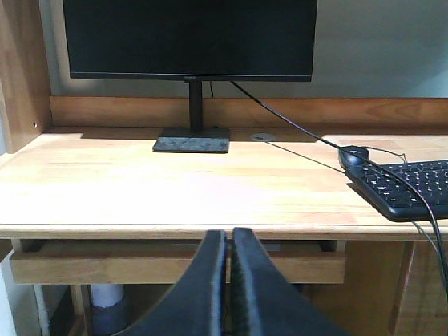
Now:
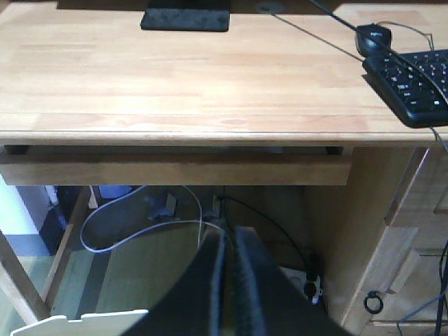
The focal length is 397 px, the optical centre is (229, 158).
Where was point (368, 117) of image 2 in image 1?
[355, 214]
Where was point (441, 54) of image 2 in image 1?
[414, 166]
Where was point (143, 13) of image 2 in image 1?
[155, 140]
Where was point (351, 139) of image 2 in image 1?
[342, 232]
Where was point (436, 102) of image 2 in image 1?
[413, 199]
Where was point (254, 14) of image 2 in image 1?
[250, 142]
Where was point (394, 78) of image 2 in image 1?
[374, 182]
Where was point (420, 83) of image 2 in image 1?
[397, 186]
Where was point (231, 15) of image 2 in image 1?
[230, 142]
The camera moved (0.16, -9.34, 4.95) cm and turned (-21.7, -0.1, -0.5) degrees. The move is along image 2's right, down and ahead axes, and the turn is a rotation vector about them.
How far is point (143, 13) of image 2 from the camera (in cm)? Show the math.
Same point in image 1: (155, 140)
Lens distortion: small
Without the rotation = (155, 140) rotated by (21.7, 0.1, 0.5) degrees = (150, -22)
Shift in y = -22 − 13 = -35 px
Pixels from centre = -22 − 158 = -180 px
Depth = (focal length × move down − pixels from centre × move ahead) ÷ shift = (397 × (-9.34) − (-180) × 4.95) ÷ (-35) = (-3707.98 − (-891)) ÷ (-35) = -2816.98 ÷ (-35) = 80.5 cm
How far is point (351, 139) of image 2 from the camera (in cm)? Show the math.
Same point in image 1: (342, 232)
Lens distortion: small
Without the rotation = (342, 232) rotated by (21.7, 0.1, 0.5) degrees = (343, 81)
Shift in y = 81 − 139 = -58 px
Pixels from centre = 81 − 158 = -77 px
Depth = (focal length × move down − pixels from centre × move ahead) ÷ shift = (397 × (-9.34) − (-77) × 4.95) ÷ (-58) = (-3707.98 − (-381.15)) ÷ (-58) = -3326.83 ÷ (-58) = 57.4 cm
